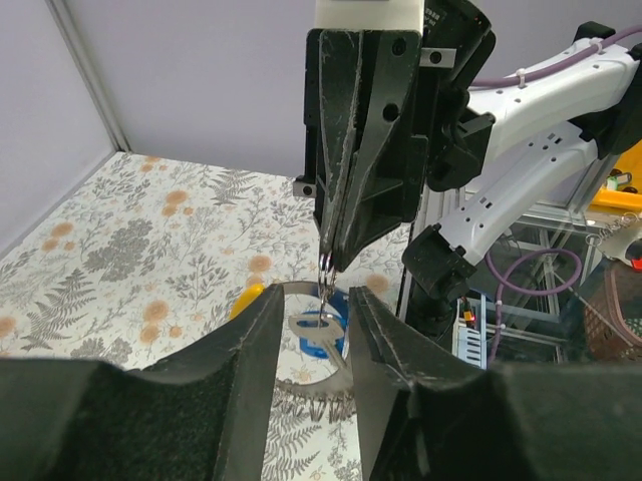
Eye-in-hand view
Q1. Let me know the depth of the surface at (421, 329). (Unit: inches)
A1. 22.4

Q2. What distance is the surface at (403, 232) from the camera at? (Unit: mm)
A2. 724

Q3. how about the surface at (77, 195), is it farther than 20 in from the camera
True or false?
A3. True

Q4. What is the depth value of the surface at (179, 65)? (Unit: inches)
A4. 30.7

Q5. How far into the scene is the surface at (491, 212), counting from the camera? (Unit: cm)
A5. 47.5

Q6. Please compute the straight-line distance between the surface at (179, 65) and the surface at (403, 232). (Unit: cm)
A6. 55.8

